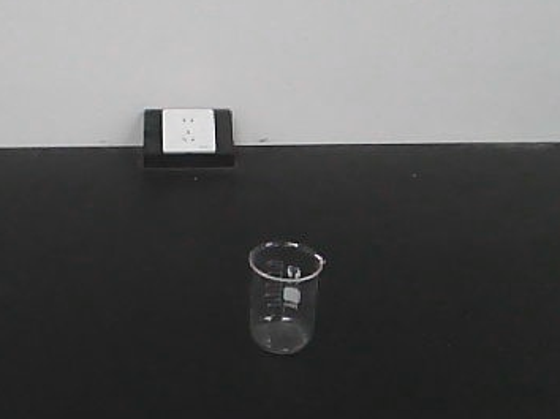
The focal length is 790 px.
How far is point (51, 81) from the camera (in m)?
1.276
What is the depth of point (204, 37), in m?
1.255
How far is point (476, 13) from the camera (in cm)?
126.2
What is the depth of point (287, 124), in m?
1.317
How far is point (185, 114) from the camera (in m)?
1.293
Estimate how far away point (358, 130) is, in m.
1.327
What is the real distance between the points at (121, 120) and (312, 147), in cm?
32.1
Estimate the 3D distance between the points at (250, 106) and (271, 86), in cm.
4.9
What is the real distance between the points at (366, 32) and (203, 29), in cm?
25.8
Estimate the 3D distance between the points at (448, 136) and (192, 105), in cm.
43.9
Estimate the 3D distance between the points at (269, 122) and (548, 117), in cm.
48.0
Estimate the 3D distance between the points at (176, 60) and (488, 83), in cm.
52.1
